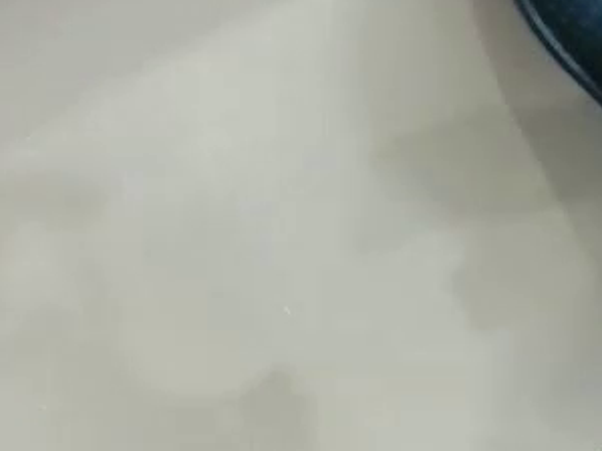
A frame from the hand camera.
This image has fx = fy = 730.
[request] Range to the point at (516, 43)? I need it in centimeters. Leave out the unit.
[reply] 27.3
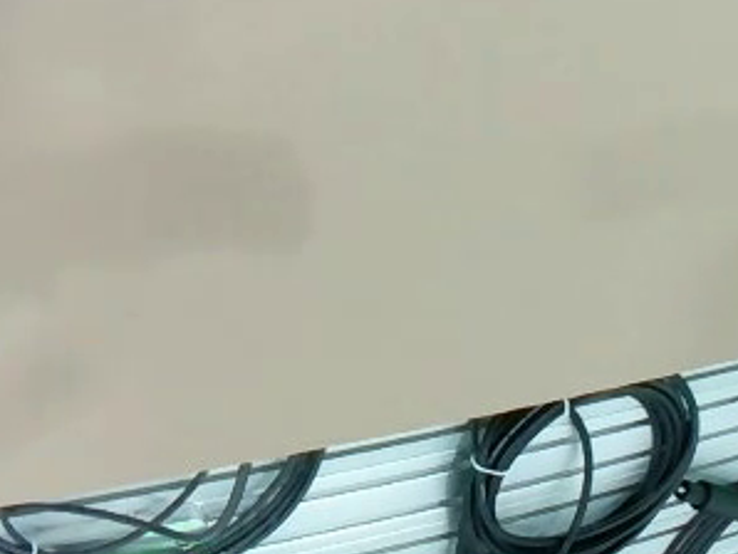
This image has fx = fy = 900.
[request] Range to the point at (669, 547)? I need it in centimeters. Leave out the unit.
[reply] 66.8
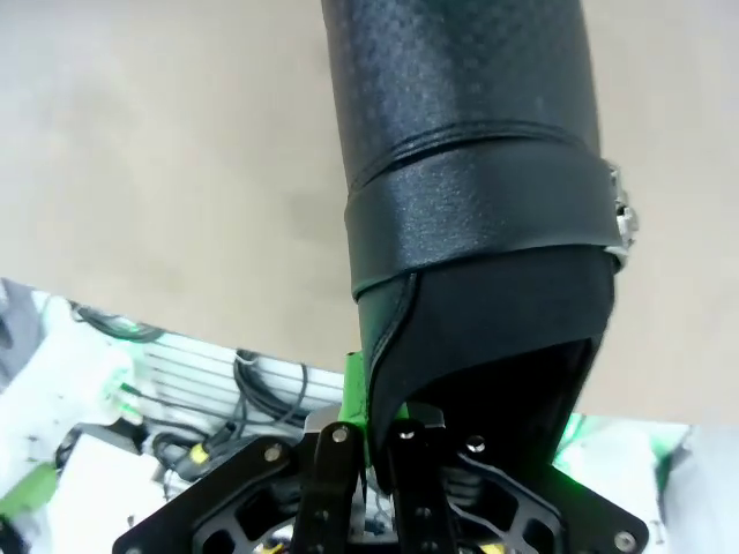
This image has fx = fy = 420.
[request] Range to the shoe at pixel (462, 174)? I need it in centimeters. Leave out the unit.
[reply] 8.1
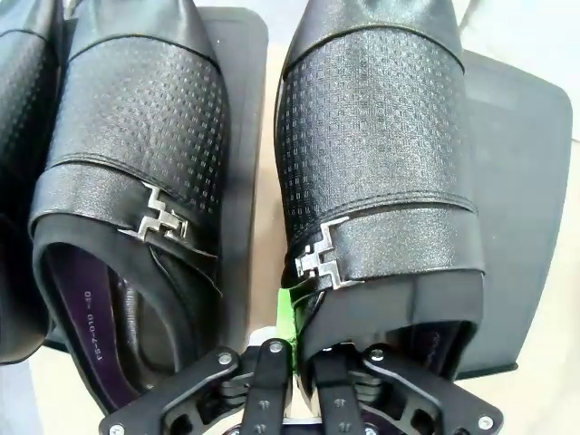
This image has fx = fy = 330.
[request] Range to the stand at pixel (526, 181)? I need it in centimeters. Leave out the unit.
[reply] 19.8
